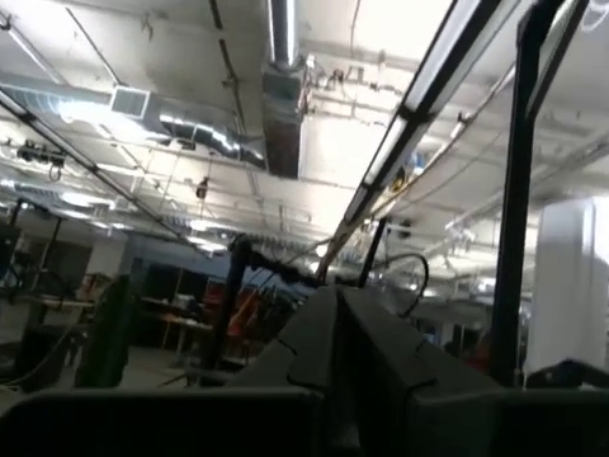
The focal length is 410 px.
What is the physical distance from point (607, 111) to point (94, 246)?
498.4cm

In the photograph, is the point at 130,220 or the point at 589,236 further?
the point at 130,220

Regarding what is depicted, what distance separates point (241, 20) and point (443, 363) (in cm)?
287.0

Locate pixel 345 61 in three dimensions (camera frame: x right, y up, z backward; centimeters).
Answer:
(27.1, 109.4, -270.3)

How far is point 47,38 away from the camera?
3.038 meters

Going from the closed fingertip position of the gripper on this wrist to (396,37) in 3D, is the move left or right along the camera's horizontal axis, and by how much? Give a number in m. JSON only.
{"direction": "right", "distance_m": 0.539}

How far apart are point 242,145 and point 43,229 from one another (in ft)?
9.348

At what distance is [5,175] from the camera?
189.80 inches

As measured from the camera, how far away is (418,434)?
0.055 m

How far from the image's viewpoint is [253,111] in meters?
3.438

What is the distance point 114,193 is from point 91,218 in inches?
16.05

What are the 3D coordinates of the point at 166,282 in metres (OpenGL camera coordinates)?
(-1.610, -0.631, -4.793)

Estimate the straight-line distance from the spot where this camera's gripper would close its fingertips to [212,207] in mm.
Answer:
5226

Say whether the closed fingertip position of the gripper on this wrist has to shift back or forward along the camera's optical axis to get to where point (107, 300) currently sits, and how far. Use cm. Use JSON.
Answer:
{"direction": "forward", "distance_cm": 52.6}

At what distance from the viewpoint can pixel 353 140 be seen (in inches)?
136.90

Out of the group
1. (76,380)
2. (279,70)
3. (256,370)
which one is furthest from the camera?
(279,70)

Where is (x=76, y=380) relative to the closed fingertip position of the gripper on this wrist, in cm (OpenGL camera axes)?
(-34.9, -20.6, -49.6)

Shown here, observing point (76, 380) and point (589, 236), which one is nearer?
point (76, 380)

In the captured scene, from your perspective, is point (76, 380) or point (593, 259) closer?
point (76, 380)

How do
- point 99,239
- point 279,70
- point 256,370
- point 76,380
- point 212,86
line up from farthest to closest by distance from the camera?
point 99,239 > point 212,86 > point 279,70 > point 76,380 > point 256,370

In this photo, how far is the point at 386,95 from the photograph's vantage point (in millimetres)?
2930

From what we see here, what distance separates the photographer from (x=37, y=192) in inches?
189.81

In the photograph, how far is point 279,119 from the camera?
3.030 meters

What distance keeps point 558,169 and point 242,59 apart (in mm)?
2476

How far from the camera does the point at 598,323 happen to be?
3224 millimetres

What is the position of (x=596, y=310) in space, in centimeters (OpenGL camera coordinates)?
(232.5, -65.0, -324.4)

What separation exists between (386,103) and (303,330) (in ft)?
10.250
